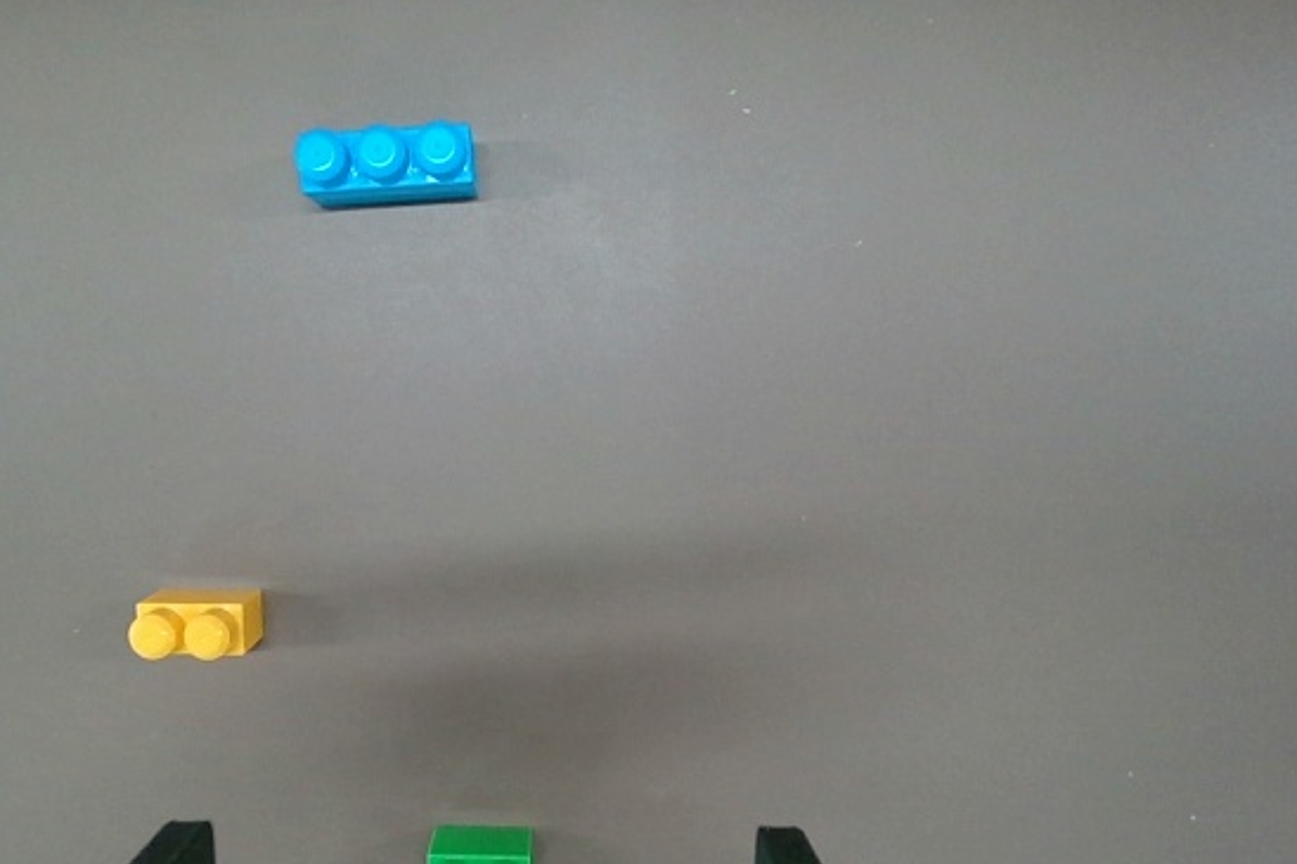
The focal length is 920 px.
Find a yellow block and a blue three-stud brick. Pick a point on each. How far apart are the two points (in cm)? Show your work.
Yellow block: pixel (178, 621), depth ≈ 52.7 cm
Blue three-stud brick: pixel (379, 164), depth ≈ 48.8 cm
Difference across the image ≈ 27.8 cm
Depth difference = 52.7 - 48.8 = 3.9 cm
Straight-line distance = √(difference across the image² + depth difference²) = √(27.8² + 3.9²) = 28.1 cm
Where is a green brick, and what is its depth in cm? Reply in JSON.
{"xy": [479, 862], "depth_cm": 55.3}
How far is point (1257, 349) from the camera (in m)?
0.554
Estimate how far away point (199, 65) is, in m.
0.524
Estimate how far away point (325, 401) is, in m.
0.554
